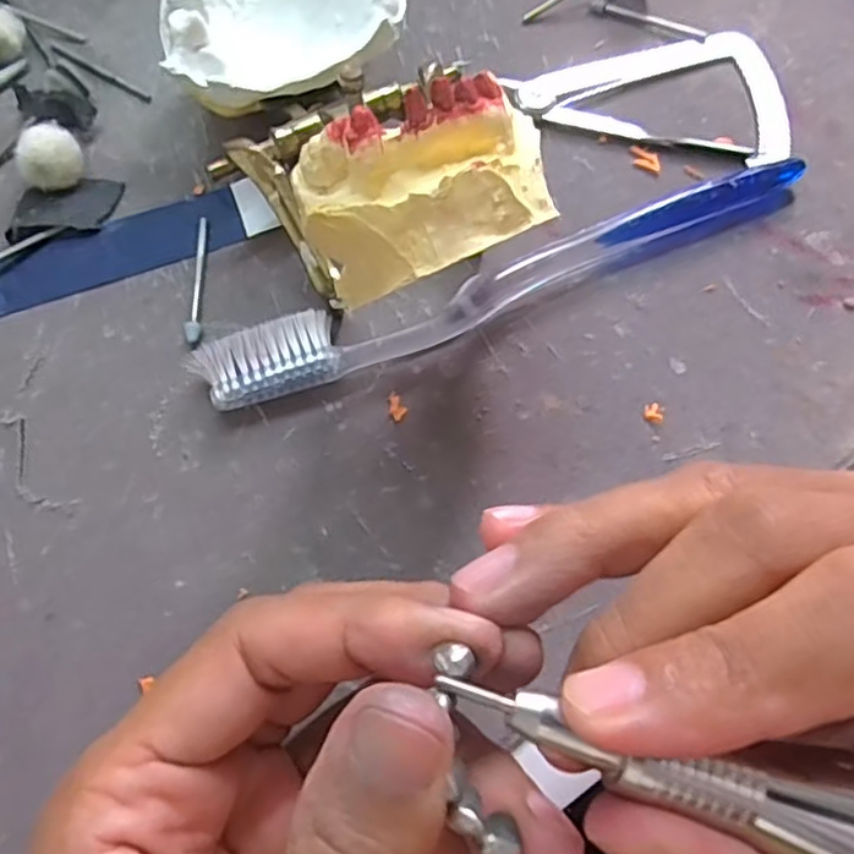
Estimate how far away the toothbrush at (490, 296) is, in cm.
22.2
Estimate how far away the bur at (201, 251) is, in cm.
22.4
